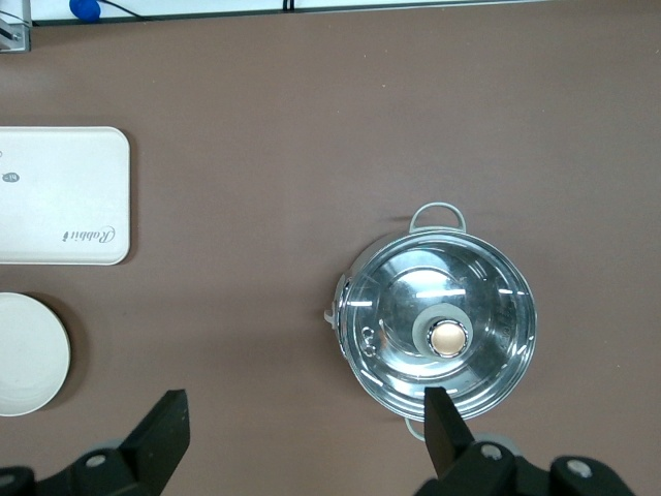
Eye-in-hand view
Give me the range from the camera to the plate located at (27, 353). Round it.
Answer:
approximately 0.65 meters
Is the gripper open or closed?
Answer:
It is open.
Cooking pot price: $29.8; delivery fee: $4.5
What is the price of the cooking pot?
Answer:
The cooking pot costs $29.8.
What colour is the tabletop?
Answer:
The tabletop is brown.
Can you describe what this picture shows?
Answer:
A robot gripper's two black fingers reach over a brown table holding a metal pot with a clear lid, a white round item and a white rounded rectangular device.
